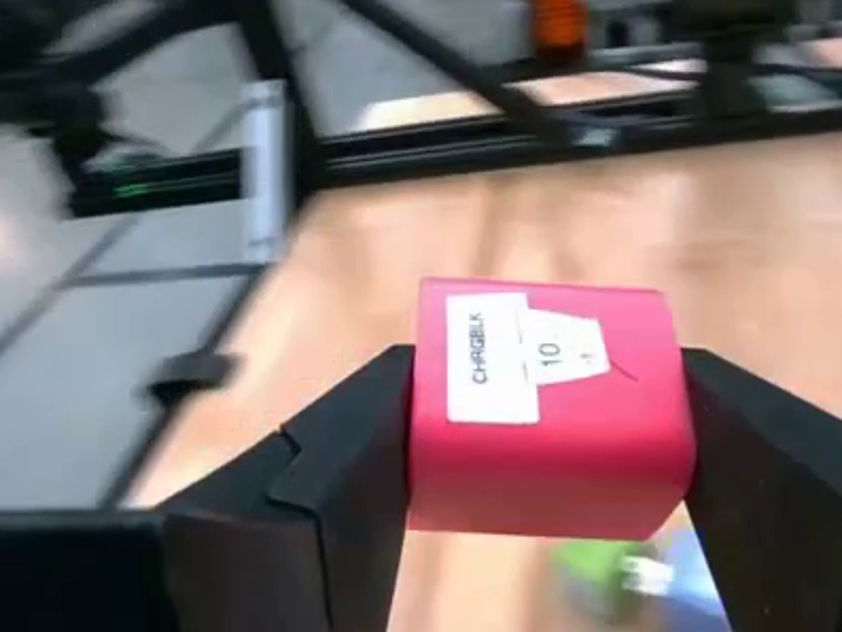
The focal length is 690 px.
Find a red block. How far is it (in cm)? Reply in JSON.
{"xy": [546, 408], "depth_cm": 9.2}
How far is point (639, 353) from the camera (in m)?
0.099
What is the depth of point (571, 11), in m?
2.408
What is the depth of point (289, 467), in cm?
6.6
